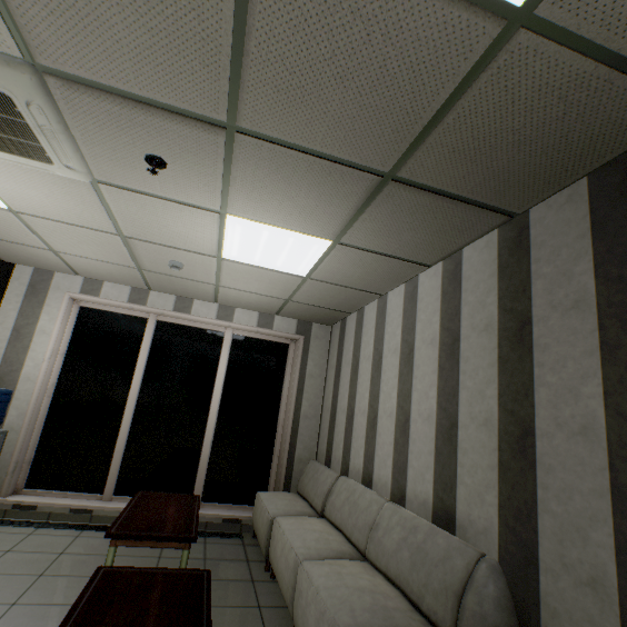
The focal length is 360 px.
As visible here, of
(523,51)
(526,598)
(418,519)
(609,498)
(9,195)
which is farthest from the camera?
(9,195)

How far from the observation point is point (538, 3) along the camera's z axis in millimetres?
1309

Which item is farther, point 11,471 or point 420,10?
point 11,471

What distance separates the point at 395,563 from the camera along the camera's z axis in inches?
106

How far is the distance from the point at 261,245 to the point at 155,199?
1008 mm

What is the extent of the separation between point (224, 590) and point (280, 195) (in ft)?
12.3

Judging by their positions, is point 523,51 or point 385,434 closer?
point 523,51

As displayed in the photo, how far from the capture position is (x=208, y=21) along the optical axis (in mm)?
1491

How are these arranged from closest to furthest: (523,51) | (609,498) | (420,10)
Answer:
(420,10)
(523,51)
(609,498)

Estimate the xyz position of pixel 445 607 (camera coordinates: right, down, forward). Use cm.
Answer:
(80, 179, 214)

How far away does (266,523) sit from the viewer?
416cm

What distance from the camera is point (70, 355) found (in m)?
5.18

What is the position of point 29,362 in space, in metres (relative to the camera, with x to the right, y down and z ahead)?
(-3.95, 0.69, 4.86)

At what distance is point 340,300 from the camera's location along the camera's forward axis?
15.7ft

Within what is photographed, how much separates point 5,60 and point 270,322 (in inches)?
177

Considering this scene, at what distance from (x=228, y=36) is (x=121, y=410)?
5.16 metres

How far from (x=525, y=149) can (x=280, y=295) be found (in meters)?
3.41

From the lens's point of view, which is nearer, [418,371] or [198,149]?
[198,149]

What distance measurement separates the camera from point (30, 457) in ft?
15.5

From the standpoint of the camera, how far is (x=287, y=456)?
5514 mm

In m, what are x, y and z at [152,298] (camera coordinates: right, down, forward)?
(-2.52, -0.23, 5.51)

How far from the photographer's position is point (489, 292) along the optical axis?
264cm

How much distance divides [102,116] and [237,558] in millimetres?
4624
